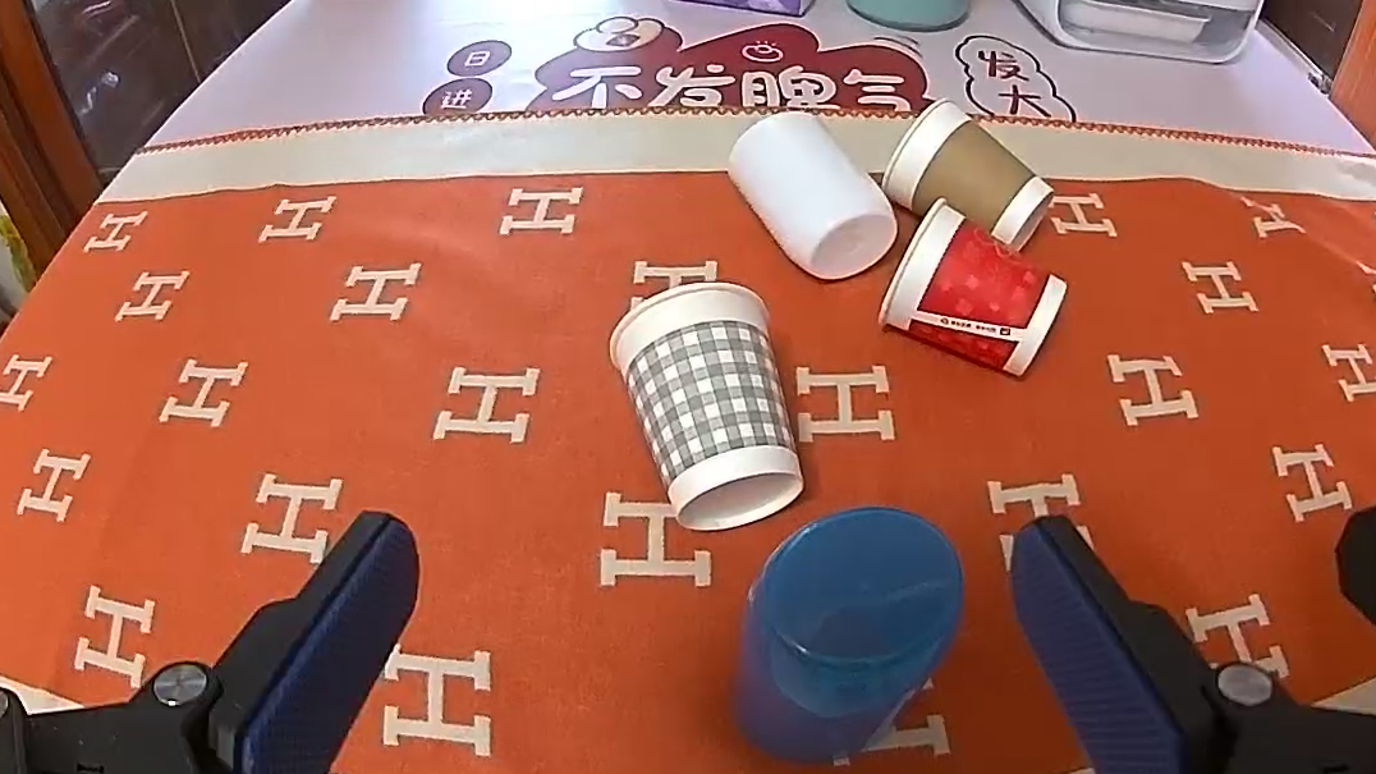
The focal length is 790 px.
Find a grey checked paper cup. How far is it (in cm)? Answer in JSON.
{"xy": [710, 404], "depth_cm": 36.0}
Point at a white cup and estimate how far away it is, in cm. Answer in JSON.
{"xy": [812, 193], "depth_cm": 49.6}
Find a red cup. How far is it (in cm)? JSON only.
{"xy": [972, 292], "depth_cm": 42.5}
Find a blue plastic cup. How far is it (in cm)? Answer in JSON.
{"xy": [848, 628], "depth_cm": 23.1}
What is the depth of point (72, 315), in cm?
47.2
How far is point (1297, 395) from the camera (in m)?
0.442
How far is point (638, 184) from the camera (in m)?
0.590
